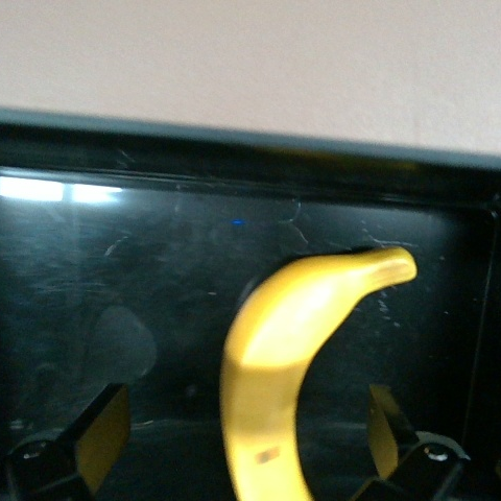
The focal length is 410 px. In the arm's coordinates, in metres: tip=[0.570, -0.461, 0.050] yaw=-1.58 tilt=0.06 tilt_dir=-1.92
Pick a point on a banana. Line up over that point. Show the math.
Banana: pixel (281, 356)
Where the gripper would land: (248, 397)
Offset right in the picture ≈ 0.015 m
Offset up in the picture ≈ 0.017 m
Picture right, in the arm's axes = (cos(yaw), sin(yaw)) = (cos(-1.58), sin(-1.58)) = (-0.009, -1.000)
Picture up, in the arm's axes = (-sin(yaw), cos(yaw)) = (1.000, -0.009)
Move = offset right × picture right + offset up × picture up = 0.015 × (-0.009, -1.000) + 0.017 × (1.000, -0.009) = (0.017, -0.015) m
Goal = tip + move = (0.570, -0.461) + (0.017, -0.015) = (0.587, -0.476) m
Distance to move = √(0.017² + (-0.015)²) = 0.023 m
Lined up already (within 0.02 m)? 0.023 ≥ 0.02, so no
